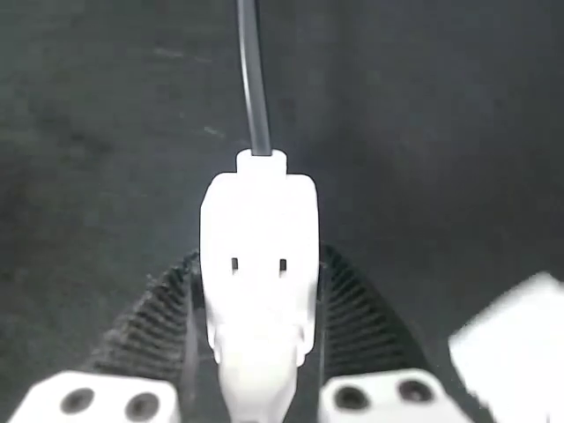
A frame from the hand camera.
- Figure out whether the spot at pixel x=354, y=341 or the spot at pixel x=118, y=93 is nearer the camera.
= spot at pixel x=354, y=341
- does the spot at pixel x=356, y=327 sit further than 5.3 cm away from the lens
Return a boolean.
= True
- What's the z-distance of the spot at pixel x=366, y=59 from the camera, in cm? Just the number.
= 12
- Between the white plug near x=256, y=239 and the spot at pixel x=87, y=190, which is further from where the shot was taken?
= spot at pixel x=87, y=190
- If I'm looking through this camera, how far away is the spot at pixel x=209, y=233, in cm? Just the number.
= 11
